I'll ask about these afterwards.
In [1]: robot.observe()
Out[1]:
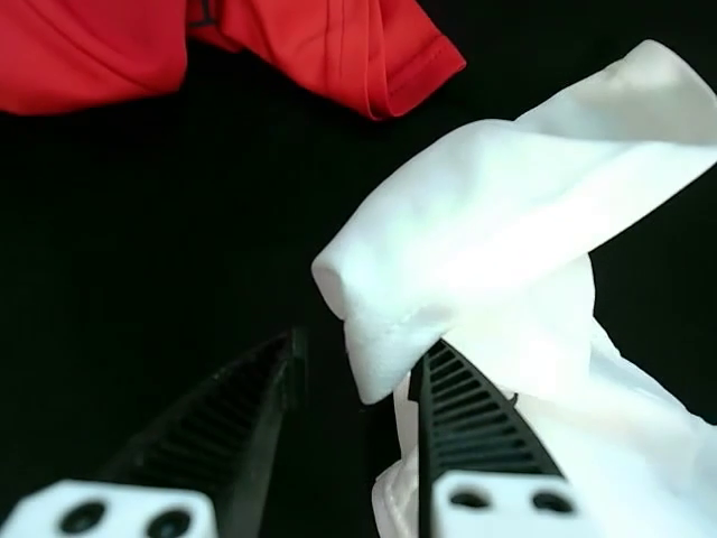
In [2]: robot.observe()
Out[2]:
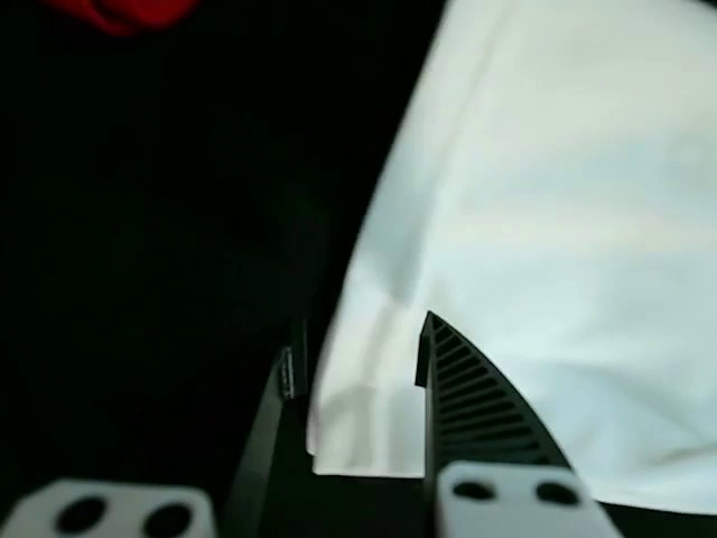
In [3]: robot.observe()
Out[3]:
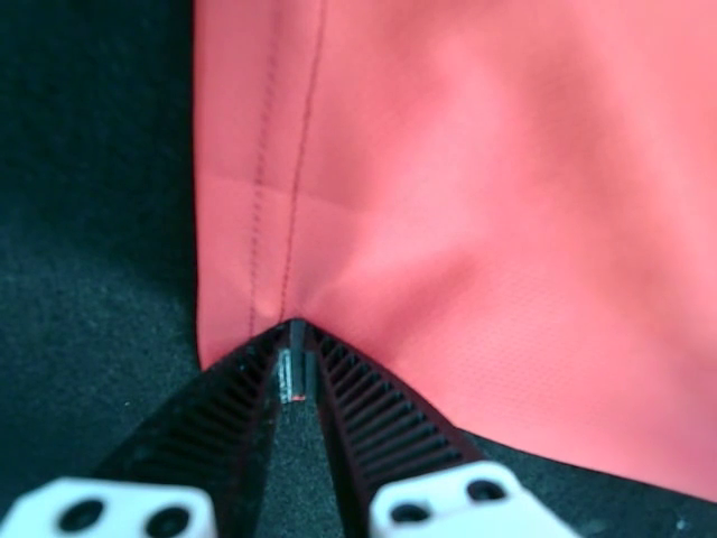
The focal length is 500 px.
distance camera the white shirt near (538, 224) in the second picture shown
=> 15.3 centimeters
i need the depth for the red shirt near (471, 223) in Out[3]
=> 13.1 centimeters
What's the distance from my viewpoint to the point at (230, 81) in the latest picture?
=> 11.5 centimeters
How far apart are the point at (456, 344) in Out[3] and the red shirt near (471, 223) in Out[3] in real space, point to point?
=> 3.4 centimeters
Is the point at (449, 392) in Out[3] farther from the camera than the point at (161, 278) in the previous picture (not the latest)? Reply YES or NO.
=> NO
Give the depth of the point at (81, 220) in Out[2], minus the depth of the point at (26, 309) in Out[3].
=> 3.2 centimeters
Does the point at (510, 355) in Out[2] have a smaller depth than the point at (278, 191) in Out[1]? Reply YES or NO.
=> YES
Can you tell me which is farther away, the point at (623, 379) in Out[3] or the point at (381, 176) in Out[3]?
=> the point at (623, 379) in Out[3]
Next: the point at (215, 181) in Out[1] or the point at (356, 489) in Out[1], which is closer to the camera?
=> the point at (356, 489) in Out[1]
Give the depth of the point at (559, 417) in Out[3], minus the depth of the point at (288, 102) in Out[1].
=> -13.5 centimeters
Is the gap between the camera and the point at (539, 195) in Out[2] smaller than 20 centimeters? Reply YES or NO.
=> YES
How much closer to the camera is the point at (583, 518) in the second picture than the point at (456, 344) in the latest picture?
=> 6.7 centimeters
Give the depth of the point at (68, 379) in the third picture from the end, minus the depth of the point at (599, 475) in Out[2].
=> 10.3 centimeters
